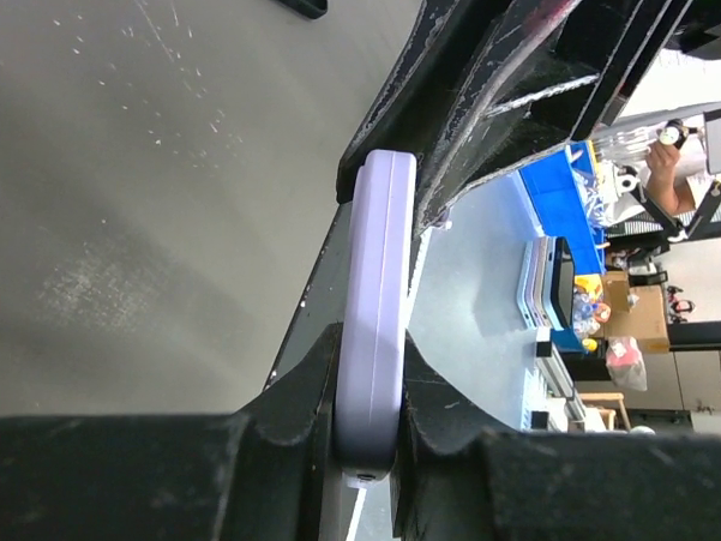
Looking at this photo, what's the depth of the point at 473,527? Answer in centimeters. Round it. 4 cm
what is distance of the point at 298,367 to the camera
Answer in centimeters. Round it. 10 cm
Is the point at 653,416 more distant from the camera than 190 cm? Yes
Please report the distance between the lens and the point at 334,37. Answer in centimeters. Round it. 40 cm
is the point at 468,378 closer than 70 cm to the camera Yes
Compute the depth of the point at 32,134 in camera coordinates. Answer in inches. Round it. 8 in
